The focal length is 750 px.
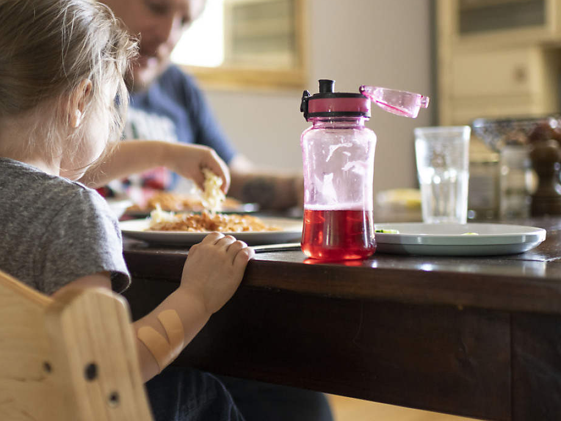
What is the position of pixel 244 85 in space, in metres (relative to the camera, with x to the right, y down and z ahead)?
(-0.15, -0.52, 3.09)

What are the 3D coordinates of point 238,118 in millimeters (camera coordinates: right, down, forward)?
(-172, -380, 3100)

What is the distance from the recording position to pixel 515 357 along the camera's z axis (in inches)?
25.4

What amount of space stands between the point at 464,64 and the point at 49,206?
142 inches

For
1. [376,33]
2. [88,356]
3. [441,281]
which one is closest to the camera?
[88,356]

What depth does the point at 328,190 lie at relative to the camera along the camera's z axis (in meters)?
0.78

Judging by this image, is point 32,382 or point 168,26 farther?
point 168,26

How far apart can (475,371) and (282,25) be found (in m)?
2.74

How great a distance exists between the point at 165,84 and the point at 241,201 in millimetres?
499

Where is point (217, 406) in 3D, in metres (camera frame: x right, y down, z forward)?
(-0.08, 0.24, 0.92)

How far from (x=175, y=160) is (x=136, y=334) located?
20.0 inches

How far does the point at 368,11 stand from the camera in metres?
3.76

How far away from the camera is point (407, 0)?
4.01 metres

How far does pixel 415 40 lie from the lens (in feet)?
13.4

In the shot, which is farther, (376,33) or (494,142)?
(376,33)

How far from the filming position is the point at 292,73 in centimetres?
330

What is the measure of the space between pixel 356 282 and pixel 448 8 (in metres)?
3.70

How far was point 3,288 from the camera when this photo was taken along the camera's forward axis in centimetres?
55

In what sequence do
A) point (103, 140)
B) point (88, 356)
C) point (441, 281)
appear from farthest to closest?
point (103, 140), point (441, 281), point (88, 356)

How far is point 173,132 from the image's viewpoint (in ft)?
7.30

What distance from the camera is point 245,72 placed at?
308 centimetres

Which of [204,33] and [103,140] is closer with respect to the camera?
[103,140]

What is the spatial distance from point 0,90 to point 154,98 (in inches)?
55.6
